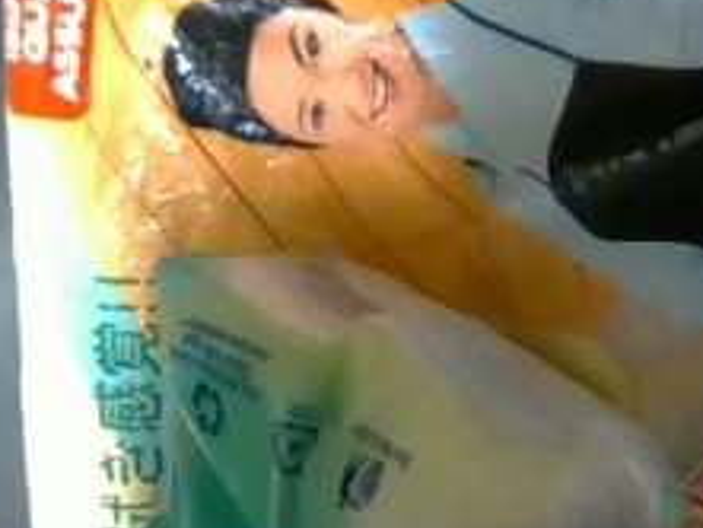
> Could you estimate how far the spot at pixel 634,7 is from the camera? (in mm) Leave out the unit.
112
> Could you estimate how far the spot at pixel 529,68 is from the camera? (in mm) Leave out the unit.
112
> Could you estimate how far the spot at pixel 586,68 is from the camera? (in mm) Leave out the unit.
111
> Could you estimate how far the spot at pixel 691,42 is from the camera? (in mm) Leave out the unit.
110
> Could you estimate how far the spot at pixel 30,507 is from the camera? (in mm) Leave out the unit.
149
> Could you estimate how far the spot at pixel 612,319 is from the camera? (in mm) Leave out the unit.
112
